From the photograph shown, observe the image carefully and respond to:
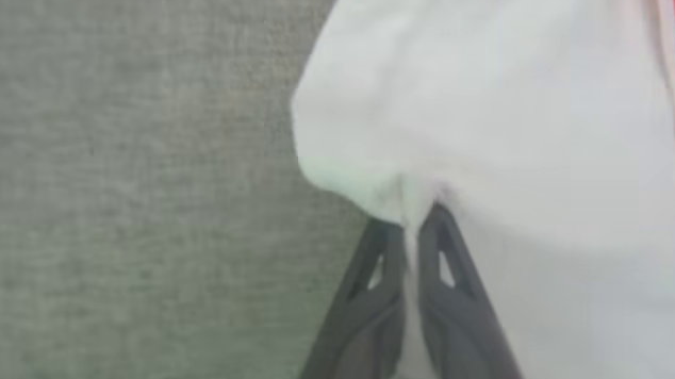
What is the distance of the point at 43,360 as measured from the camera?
4.59 inches

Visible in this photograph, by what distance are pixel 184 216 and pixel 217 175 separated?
0.01m

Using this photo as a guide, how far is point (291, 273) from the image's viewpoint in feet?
0.37

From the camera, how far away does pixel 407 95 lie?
0.11 meters

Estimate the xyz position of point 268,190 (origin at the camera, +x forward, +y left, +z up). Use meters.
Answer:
(0.113, 0.014, 0.000)

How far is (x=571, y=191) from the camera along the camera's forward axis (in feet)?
0.36

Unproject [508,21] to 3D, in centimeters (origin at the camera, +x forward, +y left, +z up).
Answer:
(10.9, -3.7, 3.7)

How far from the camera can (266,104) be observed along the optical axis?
112mm

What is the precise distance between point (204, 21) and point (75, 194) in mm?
44

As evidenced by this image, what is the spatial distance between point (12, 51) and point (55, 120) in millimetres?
16

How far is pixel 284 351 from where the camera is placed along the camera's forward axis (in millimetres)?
115

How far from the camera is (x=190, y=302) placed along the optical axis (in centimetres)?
11.5

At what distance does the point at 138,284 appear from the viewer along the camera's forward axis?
0.12 m

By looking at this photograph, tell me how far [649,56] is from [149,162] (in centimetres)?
11.4

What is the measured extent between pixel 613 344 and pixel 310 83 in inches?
3.66

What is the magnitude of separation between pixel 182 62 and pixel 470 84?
60mm

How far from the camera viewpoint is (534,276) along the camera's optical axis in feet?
0.37

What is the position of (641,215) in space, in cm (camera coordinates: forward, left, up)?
(11.2, -7.1, -0.6)
